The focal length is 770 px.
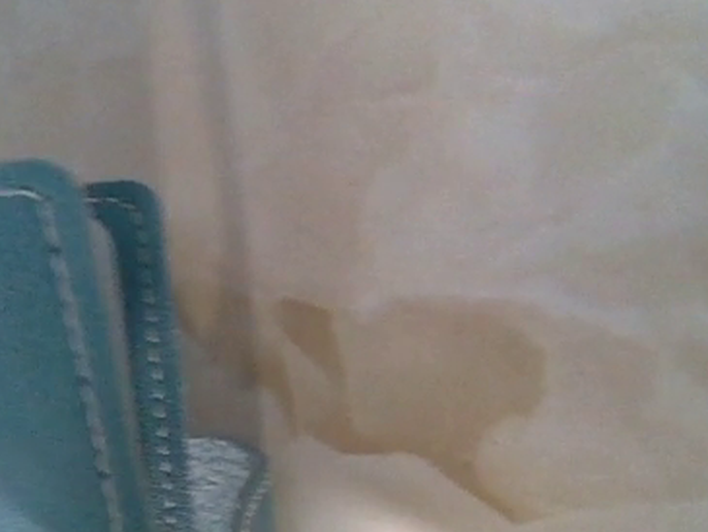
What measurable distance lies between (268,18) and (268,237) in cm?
3.2

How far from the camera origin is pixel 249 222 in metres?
0.12

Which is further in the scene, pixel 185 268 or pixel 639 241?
pixel 185 268

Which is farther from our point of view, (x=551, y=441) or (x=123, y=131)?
(x=123, y=131)

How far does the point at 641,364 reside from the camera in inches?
3.92

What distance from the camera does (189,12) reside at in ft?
0.39

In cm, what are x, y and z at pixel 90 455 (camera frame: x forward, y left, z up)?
(8.4, 3.0, -2.2)

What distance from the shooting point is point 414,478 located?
111mm

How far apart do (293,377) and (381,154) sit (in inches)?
1.41

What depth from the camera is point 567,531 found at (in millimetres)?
104

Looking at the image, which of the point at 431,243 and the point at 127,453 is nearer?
the point at 127,453

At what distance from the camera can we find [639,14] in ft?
0.32

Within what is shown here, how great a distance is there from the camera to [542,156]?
0.10 m

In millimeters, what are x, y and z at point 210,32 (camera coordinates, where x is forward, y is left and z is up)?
(119, 22, 36)

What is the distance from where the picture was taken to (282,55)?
115 mm

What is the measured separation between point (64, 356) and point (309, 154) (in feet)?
0.16

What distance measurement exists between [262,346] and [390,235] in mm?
27

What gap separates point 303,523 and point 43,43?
0.09 m

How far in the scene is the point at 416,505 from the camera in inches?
4.36

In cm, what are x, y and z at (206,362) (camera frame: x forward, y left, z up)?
(12.2, 2.4, -1.6)
